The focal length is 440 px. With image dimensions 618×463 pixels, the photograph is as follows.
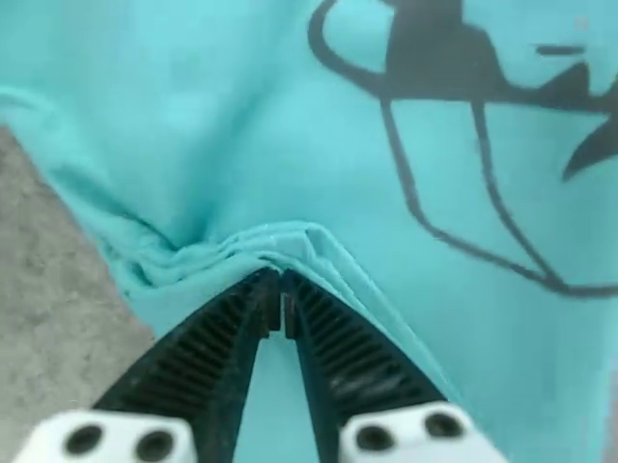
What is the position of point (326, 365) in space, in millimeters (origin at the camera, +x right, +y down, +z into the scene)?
(5, 29, 93)

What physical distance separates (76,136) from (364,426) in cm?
10.5

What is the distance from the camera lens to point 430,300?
135 millimetres

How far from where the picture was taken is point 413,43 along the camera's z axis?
0.359 ft

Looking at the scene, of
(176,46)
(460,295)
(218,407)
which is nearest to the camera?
(218,407)

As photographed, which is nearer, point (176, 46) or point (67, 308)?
point (176, 46)

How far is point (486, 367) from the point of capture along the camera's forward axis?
14.1 centimetres

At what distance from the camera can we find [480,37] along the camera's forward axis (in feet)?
0.355

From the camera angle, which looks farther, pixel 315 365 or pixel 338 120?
pixel 338 120

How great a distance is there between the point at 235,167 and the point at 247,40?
3.3cm

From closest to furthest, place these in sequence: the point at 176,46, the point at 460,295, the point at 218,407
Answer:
the point at 218,407 < the point at 176,46 < the point at 460,295

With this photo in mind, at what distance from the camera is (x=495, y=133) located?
117 millimetres

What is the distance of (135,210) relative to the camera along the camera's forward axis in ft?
0.421

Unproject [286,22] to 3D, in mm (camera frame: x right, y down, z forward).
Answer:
(-4, -51, 109)

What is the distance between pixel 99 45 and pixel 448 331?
0.128 meters

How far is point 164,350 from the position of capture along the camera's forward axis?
0.313ft

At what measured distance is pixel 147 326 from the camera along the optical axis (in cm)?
14.5

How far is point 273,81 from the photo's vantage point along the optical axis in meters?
0.115

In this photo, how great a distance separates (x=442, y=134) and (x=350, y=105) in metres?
0.026

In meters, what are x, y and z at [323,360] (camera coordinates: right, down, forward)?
(0.004, 0.029, 0.095)

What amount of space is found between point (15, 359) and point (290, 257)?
0.345 feet

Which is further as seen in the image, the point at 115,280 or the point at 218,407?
the point at 115,280

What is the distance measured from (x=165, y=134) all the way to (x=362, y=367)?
0.079 m
